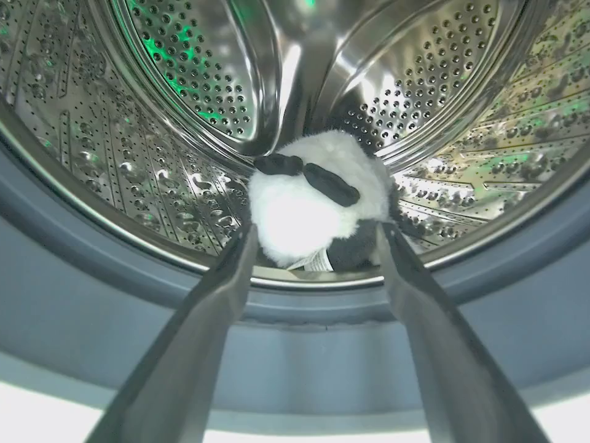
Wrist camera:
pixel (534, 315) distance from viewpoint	123mm.
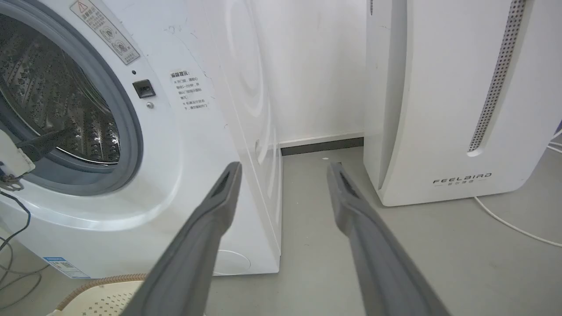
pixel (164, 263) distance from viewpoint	59mm.
